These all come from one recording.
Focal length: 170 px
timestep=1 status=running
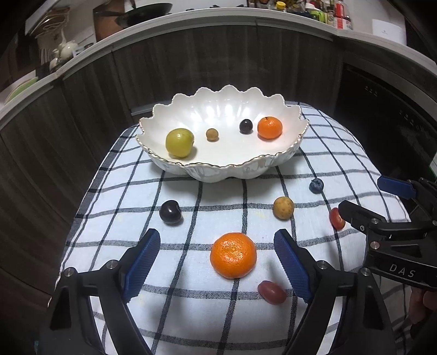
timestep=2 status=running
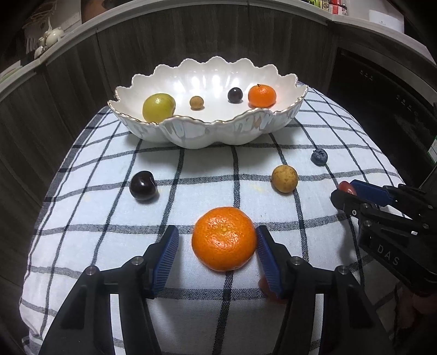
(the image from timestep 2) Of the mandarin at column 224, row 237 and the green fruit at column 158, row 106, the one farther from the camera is the green fruit.
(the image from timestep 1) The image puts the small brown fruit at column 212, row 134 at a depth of 28.8 centimetres.
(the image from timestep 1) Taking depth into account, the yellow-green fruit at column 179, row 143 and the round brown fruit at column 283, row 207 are 17.1 centimetres apart.
